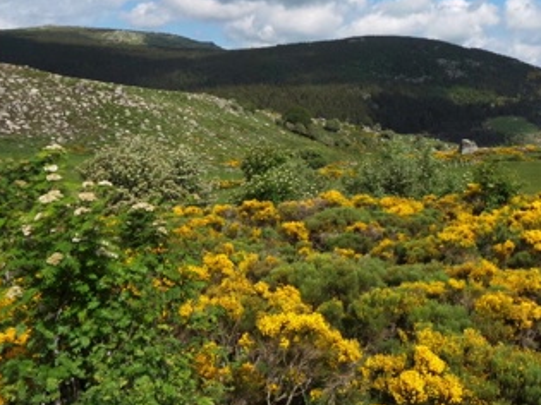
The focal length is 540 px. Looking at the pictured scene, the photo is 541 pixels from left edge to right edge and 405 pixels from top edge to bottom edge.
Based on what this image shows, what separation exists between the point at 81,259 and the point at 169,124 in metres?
53.4

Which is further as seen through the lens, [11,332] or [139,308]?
[11,332]

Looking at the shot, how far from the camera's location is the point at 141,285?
16.9 ft

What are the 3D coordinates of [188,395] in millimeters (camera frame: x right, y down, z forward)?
(-687, 1673, 4776)

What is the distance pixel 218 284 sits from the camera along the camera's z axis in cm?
850

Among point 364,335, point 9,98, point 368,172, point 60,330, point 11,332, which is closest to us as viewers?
point 60,330

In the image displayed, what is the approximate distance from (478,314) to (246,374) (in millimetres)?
3798

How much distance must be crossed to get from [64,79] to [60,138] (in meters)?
13.3

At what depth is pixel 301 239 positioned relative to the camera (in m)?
13.3

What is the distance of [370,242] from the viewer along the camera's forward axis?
41.8ft

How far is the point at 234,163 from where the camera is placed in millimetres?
42144

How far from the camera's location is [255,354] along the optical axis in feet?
20.6

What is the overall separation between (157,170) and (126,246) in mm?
17543

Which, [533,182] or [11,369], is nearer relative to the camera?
[11,369]

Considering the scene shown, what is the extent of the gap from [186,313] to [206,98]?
6848 cm

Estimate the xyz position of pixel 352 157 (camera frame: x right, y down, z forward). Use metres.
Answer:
(10.27, -5.55, 65.59)

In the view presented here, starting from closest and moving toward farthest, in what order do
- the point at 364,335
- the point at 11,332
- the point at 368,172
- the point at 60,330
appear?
the point at 60,330 → the point at 11,332 → the point at 364,335 → the point at 368,172

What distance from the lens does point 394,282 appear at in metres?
9.60

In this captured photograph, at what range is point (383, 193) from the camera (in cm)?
2091

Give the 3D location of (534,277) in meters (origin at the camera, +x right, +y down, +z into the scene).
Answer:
(4.55, 1.29, 8.67)

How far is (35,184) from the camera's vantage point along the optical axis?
675cm

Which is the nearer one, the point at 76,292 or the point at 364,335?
the point at 76,292

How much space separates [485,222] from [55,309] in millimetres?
10462
